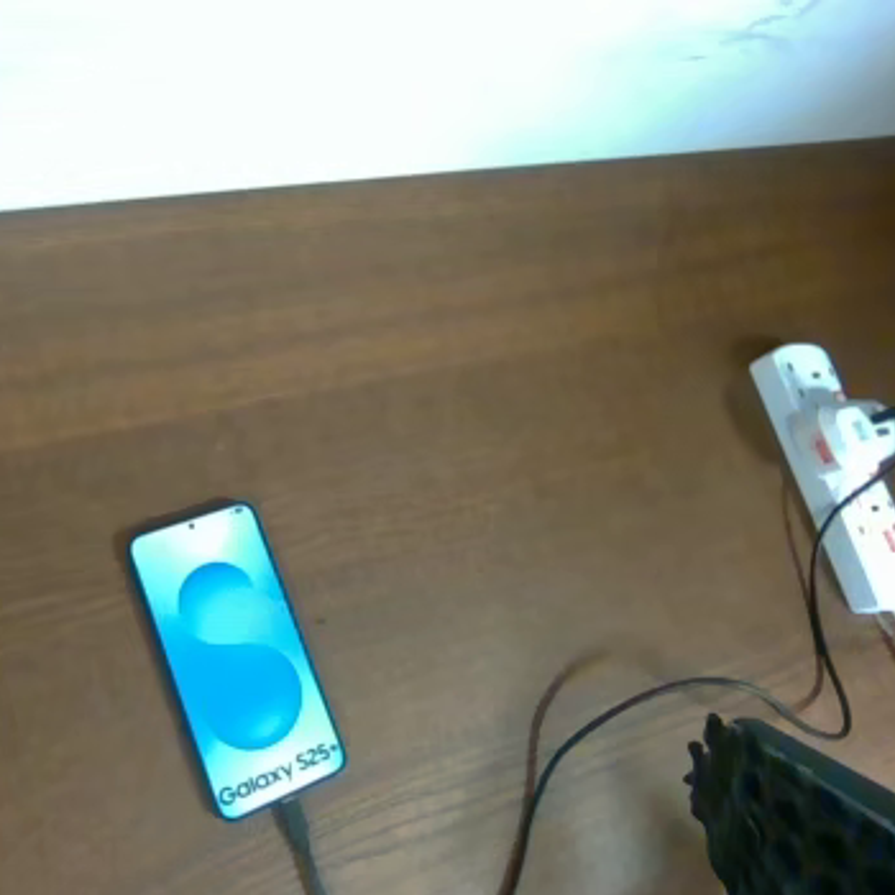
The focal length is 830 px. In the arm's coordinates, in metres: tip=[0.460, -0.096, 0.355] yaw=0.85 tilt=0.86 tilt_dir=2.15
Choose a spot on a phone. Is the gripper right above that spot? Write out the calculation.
Phone: pixel (259, 719)
Going straight down, the gripper lands at: (115, 769)
Gap right in the picture ~ 0.073 m
Gap up in the picture ~ 0.026 m
Picture right, in the arm's axes = (cos(yaw), sin(yaw)) = (cos(0.85), sin(0.85)) = (0.660, 0.751)
Picture up, in the arm's axes = (-sin(yaw), cos(yaw)) = (-0.751, 0.660)
Move = gap right * picture right + gap up * picture up = 0.073 * (0.660, 0.751) + 0.026 * (-0.751, 0.660) = (0.029, 0.072) m
Goal = tip + move = (0.460, -0.096) + (0.029, 0.072) = (0.489, -0.024) m
Length of the move = sqrt(0.029**2 + 0.072**2) = 0.078 m
Lined up (within 0.02 m)? 0.078 >= 0.02, so no
